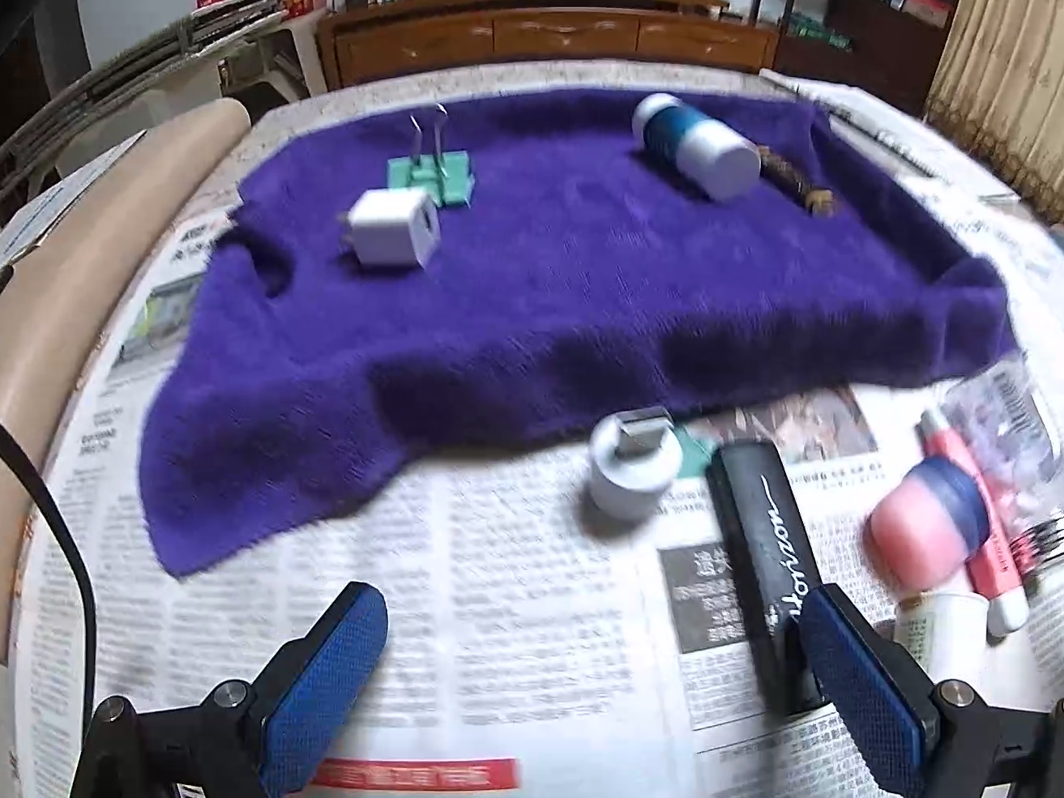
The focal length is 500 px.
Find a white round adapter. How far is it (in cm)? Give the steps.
Location: (633, 463)
Edge pixels: (588, 461), (680, 469)
Apparent size = √((680 - 588)² + (469 - 461)²) = 92 px
Real size ≈ 2.3 cm
Depth = focal length × real size / apparent size = 500 × 2.3 / 92 = 12.5 cm
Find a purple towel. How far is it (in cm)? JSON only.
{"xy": [587, 286], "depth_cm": 18.4}
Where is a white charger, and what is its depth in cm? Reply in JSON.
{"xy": [391, 229], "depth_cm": 17.2}
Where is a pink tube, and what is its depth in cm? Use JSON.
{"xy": [996, 566], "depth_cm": 12.2}
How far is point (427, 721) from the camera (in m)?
0.106
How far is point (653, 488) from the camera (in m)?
0.121
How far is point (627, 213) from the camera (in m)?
0.214
